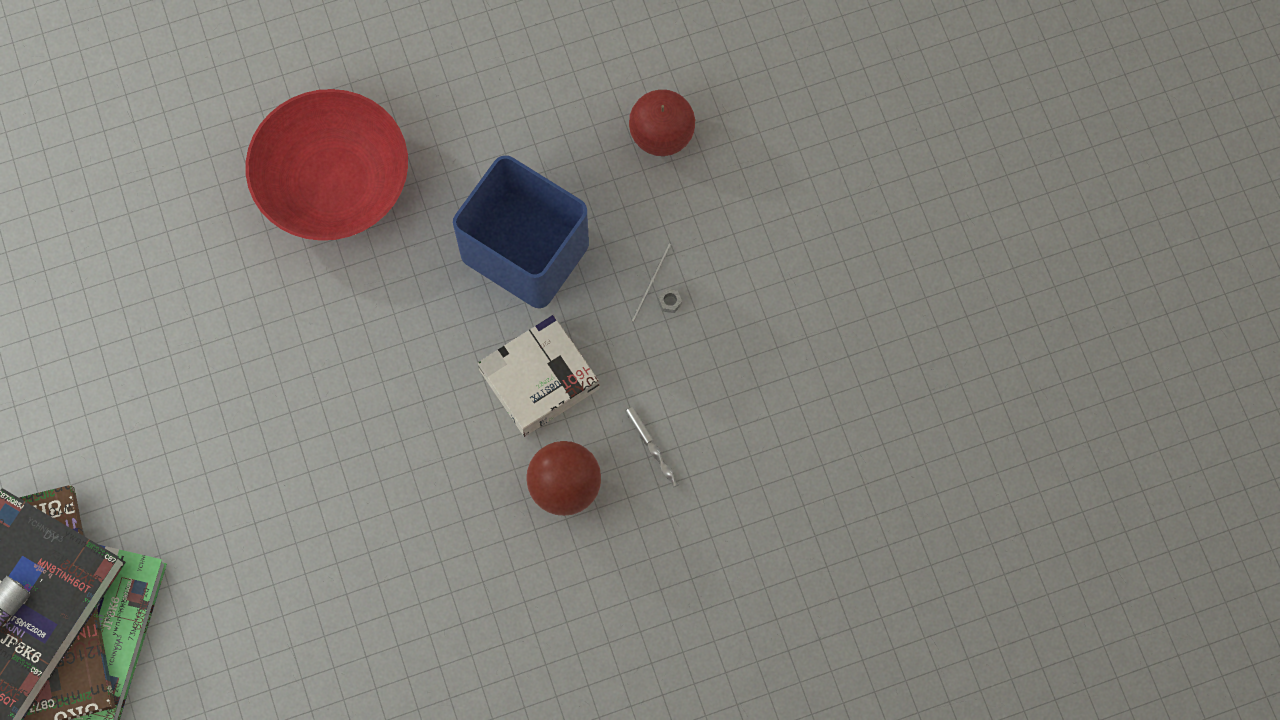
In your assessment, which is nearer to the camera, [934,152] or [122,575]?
[122,575]

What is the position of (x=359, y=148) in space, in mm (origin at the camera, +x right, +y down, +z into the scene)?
(-267, -201, 1879)

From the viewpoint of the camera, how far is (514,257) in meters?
1.852

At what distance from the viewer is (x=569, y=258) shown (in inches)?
71.27

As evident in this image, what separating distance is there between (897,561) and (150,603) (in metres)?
0.667

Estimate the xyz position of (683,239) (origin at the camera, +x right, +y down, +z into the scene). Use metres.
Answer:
(0.041, -0.113, 1.861)

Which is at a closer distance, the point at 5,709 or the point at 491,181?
the point at 5,709

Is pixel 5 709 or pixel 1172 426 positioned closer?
pixel 5 709

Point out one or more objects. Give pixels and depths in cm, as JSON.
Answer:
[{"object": "bowl", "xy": [326, 164], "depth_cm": 187.5}, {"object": "ball", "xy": [563, 478], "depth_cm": 172.8}]

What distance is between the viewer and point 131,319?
6.021 feet

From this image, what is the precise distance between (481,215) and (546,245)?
68 millimetres

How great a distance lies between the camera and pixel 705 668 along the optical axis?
68.82 inches

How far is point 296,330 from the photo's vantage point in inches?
72.18

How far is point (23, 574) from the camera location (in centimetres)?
170.6

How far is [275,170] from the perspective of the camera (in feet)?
6.109

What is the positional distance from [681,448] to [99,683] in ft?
1.807

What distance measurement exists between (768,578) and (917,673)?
0.155 meters

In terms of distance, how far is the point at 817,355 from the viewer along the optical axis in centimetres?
183.0
